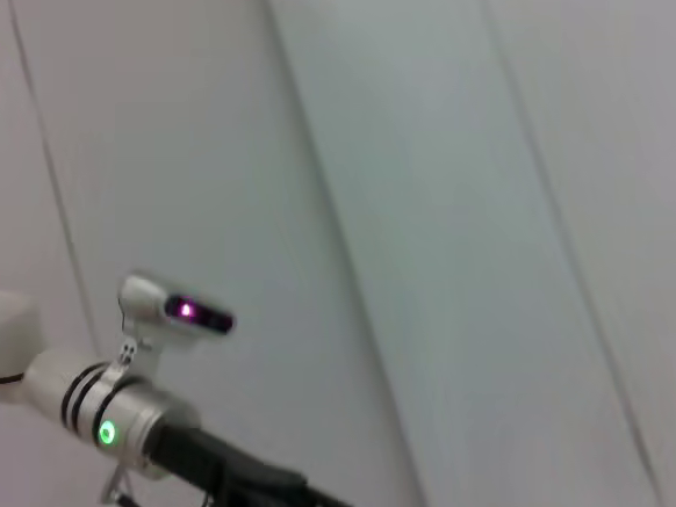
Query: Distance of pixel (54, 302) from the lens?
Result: 90.9 cm
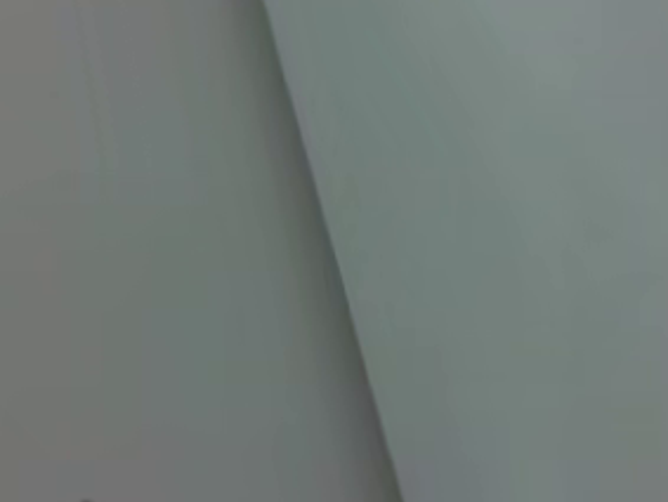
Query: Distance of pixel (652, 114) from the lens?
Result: 79.5 cm
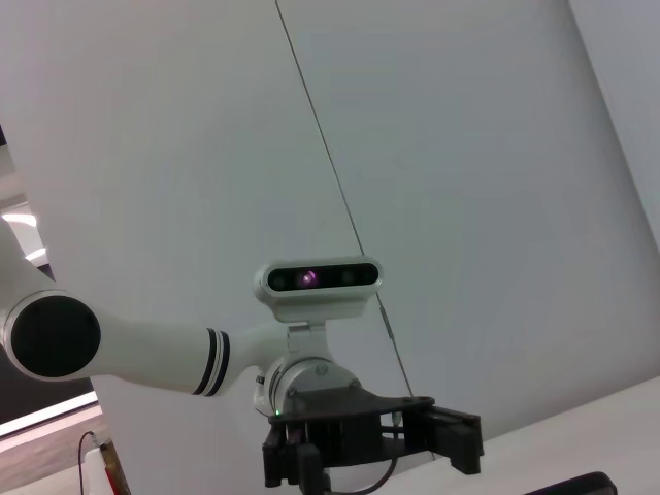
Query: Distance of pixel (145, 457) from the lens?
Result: 85.0 cm
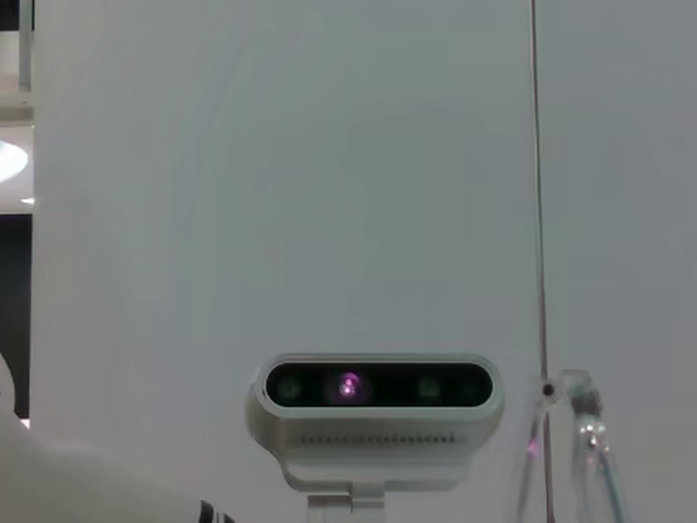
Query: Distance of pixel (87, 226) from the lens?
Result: 82.5 cm
